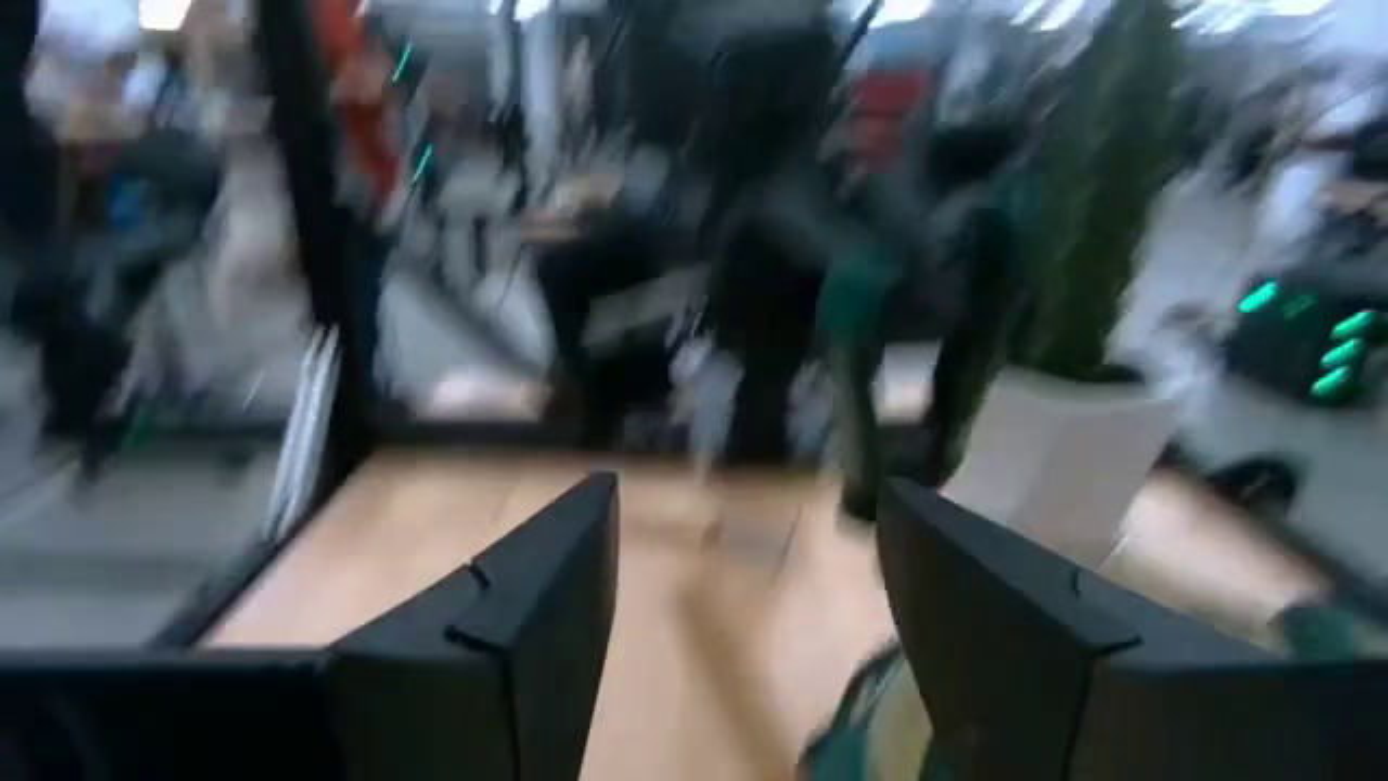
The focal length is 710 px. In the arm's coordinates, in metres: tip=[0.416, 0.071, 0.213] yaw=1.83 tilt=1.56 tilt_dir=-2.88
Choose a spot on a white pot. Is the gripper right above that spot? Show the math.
White pot: pixel (1068, 443)
Spot straight below the gripper: below the image
Error right in the image ≈ 0.210 m
Error up in the image ≈ 0.277 m
Image right, in the arm's axes = (cos(yaw), sin(yaw)) = (cos(1.83), sin(1.83)) = (-0.256, 0.967)
Image up, in the arm's axes = (-sin(yaw), cos(yaw)) = (-0.967, -0.256)
Move = error right * image right + error up * image up = 0.210 * (-0.256, 0.967) + 0.277 * (-0.967, -0.256) = (-0.322, 0.132) m
Goal = tip + move = (0.416, 0.071) + (-0.322, 0.132) = (0.094, 0.203) m
Length of the move = sqrt((-0.322)^2 + 0.132^2) = 0.348 m
Lined up (within 0.02 m)? 0.348 >= 0.02, so no
